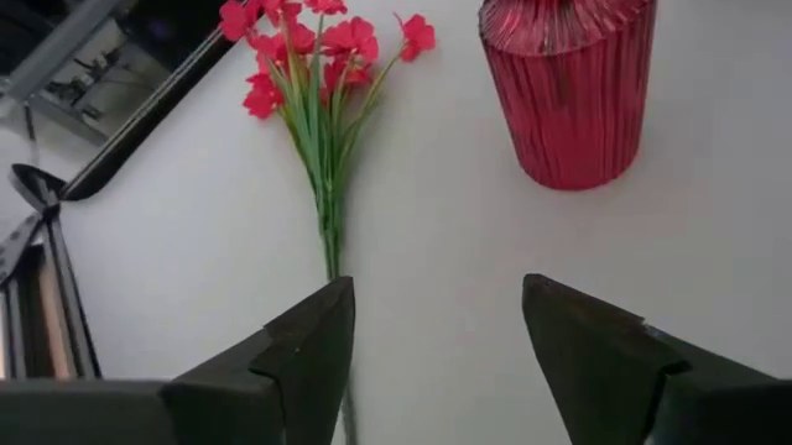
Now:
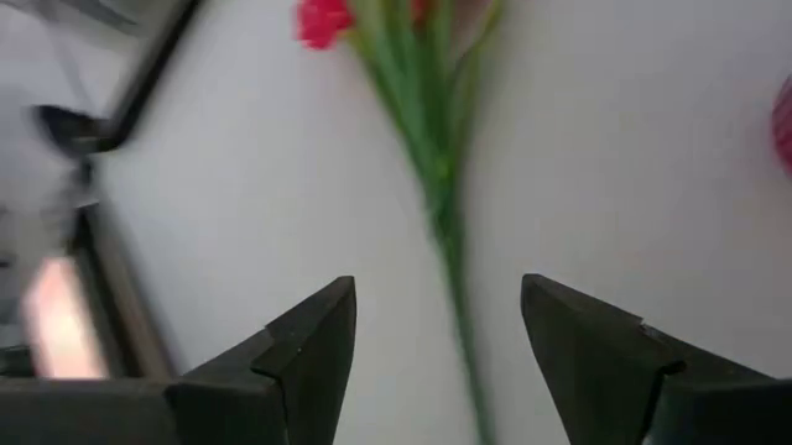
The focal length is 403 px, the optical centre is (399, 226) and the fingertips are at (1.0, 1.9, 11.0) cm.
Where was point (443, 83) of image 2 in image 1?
[337, 141]
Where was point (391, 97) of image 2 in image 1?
[302, 148]
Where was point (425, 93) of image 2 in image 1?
[325, 147]
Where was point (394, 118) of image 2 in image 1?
[303, 163]
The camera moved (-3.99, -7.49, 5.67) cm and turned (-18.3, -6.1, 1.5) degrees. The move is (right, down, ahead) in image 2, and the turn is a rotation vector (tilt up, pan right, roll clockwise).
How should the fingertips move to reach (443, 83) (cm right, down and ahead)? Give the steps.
Same point in image 1: (337, 141)
Lens distortion: small
With the camera's turn undone = (337, 141) rotated by (18.3, 6.1, -1.5) degrees = (371, -5)
Disparity in y = -5 − 83 = -88 px
Pixels from centre = -5 − 226 = -231 px
Depth = (focal length × move down − pixels from centre × move ahead) / disparity = (403 × (-7.49) − (-231) × 5.67) / (-88) = (-3018.47 − (-1309.77)) / (-88) = -1708.7 / (-88) = 19.4 cm
Right of the camera = (x − centre x) × depth / focal length = (443 − 399) × 19.4 / 403 = 2.1 cm
Down from the camera = (y − centre y) × depth / focal length = (83 − 226) × 19.4 / 403 = -6.9 cm
From the fingertips = (right, down, depth) − fingertips = (2.1, -6.9, 19.4) − (1.0, 1.9, 11.0) = (1.1, -8.8, 8.4) cm
If I closed now, would that point be between the fingertips? no
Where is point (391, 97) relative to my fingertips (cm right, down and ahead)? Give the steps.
Same point in image 1: (302, 148)
Lens distortion: small
With the camera's turn undone = (302, 148) rotated by (18.3, 6.1, -1.5) degrees = (334, 6)
Disparity in y = 6 − 97 = -91 px
Pixels from centre = 6 − 226 = -220 px
Depth = (focal length × move down − pixels from centre × move ahead) / disparity = (403 × (-7.49) − (-220) × 5.67) / (-91) = (-3018.47 − (-1247.4)) / (-91) = -1771.07 / (-91) = 19.5 cm
Right of the camera = (x − centre x) × depth / focal length = (391 − 399) × 19.5 / 403 = -0.4 cm
Down from the camera = (y − centre y) × depth / focal length = (97 − 226) × 19.5 / 403 = -6.2 cm
From the fingertips = (right, down, depth) − fingertips = (-0.4, -6.2, 19.5) − (1.0, 1.9, 11.0) = (-1.4, -8.1, 8.5) cm
If I closed now, would that point be between the fingertips? no
